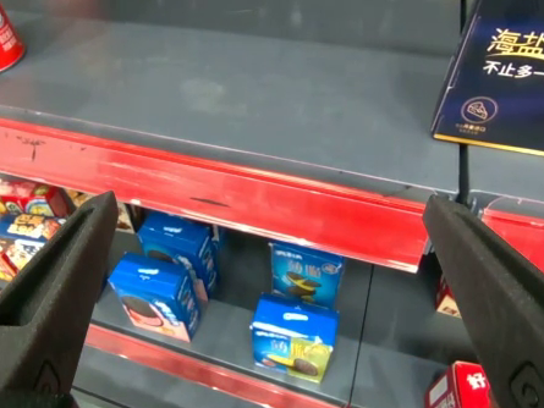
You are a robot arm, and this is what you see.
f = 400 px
The dark-blue box near (294, 326): how wide? Use inches. approx. 4.0 in
How far away does the dark-blue box near (294, 326) sit from the point where this was shot? Use inches. approx. 19.5 in
